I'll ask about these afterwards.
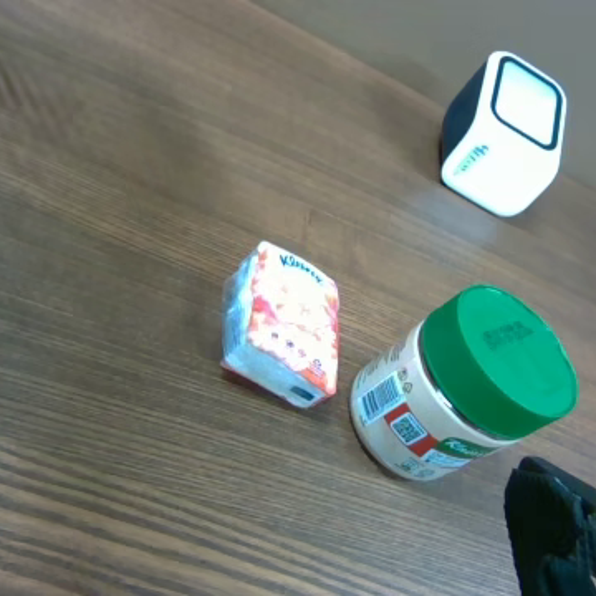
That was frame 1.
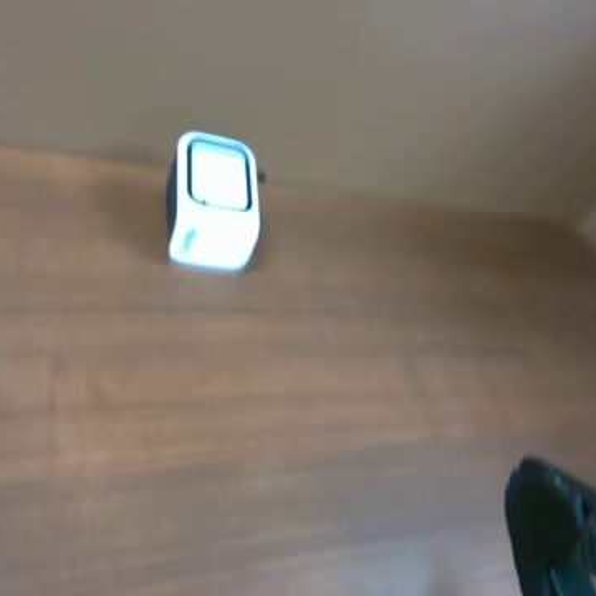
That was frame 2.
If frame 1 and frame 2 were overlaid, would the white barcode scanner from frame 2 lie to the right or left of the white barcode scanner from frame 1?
left
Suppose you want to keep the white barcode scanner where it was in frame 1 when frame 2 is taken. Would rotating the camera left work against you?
no
